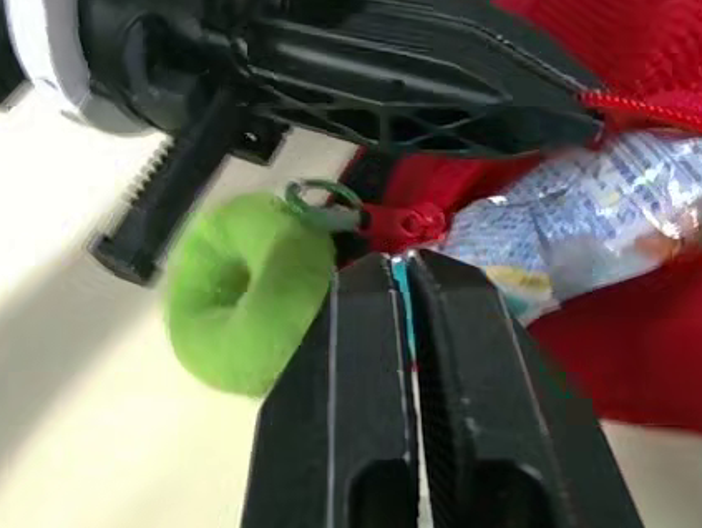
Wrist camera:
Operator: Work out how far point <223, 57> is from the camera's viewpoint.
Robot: 13.3 centimetres
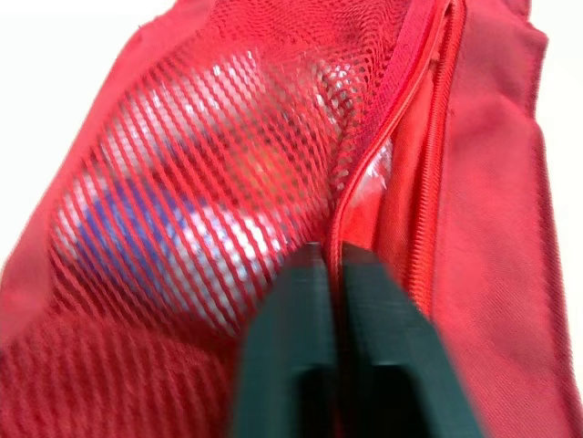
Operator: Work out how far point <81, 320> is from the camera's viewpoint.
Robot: 9.1 centimetres
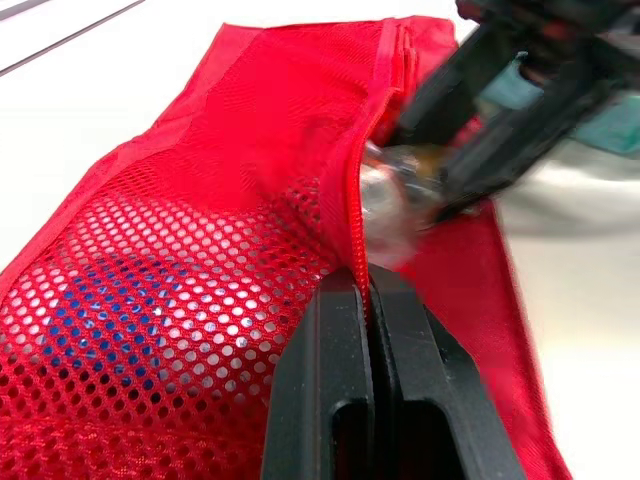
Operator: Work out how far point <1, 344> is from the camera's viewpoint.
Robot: 10.5 centimetres
